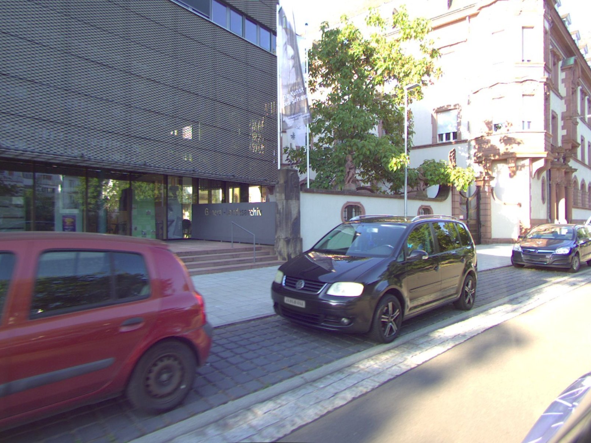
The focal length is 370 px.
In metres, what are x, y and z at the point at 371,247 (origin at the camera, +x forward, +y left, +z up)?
(5.67, -1.14, -0.37)

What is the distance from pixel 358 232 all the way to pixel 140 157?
9.60 m

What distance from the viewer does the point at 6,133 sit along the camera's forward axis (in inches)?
387

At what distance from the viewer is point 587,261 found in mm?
14393

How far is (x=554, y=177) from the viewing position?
2695 centimetres

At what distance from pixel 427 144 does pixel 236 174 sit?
56.8ft

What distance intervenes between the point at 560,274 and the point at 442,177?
837cm

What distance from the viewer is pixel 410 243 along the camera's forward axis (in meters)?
6.32

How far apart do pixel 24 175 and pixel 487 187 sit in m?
26.8

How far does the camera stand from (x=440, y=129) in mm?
26905

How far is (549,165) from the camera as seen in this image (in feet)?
80.9

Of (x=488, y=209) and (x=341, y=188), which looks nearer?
(x=341, y=188)

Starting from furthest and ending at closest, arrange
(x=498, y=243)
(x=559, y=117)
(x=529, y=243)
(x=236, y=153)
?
(x=559, y=117)
(x=498, y=243)
(x=236, y=153)
(x=529, y=243)

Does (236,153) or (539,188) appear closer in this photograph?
(236,153)

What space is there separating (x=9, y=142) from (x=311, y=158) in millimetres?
12689

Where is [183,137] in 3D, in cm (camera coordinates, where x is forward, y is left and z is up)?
(1455, 457, 325)

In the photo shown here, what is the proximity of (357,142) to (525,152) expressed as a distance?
13814 millimetres

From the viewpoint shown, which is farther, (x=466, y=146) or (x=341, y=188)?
(x=466, y=146)

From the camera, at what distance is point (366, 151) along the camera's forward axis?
15250 mm

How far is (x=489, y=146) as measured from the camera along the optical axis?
24269 mm

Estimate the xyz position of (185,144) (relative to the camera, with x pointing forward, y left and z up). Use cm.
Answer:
(1554, 475, 320)

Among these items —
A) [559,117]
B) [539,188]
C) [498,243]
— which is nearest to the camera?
[498,243]

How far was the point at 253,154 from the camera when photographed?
17853 millimetres
